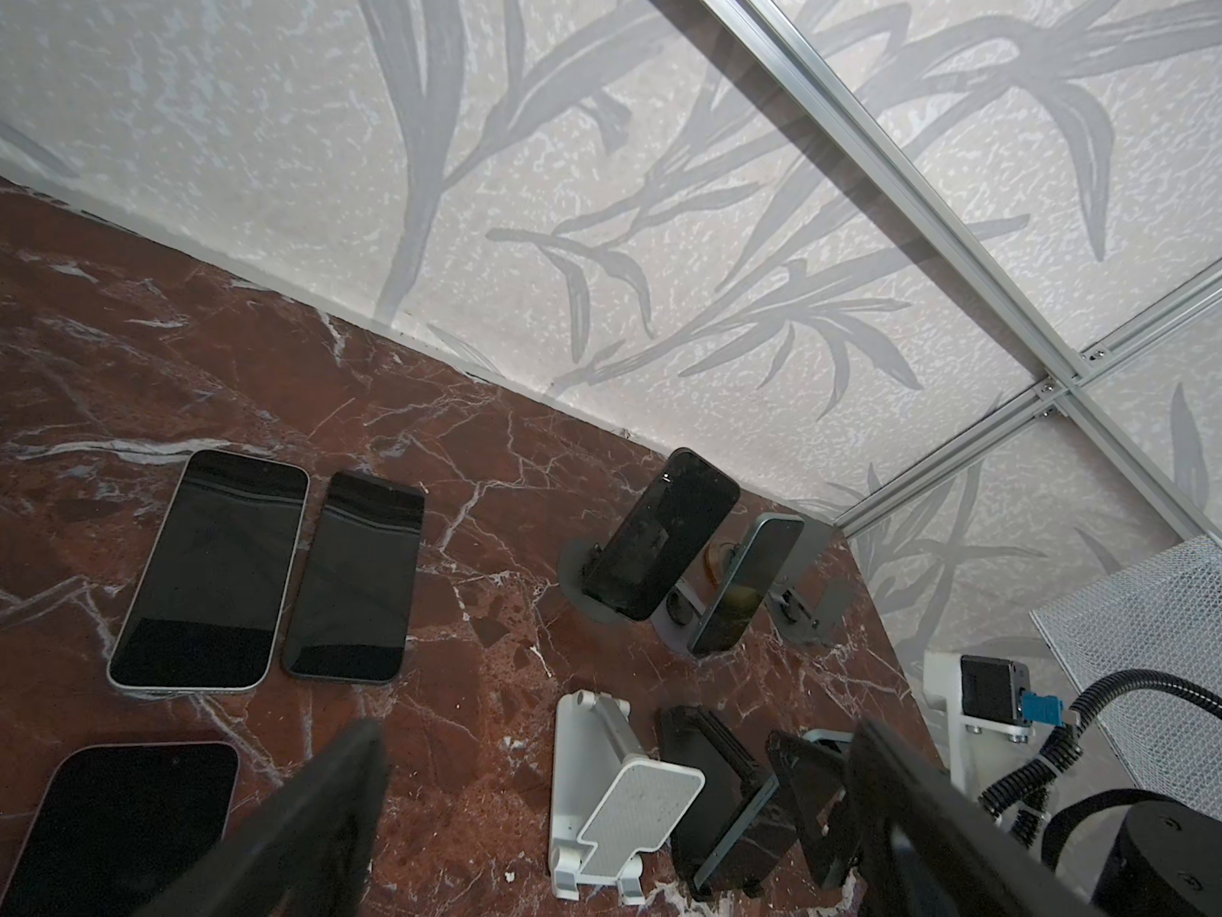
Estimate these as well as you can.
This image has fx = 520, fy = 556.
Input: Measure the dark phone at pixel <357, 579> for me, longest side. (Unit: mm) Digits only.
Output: 142
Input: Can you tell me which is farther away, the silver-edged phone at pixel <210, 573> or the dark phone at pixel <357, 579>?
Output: dark phone
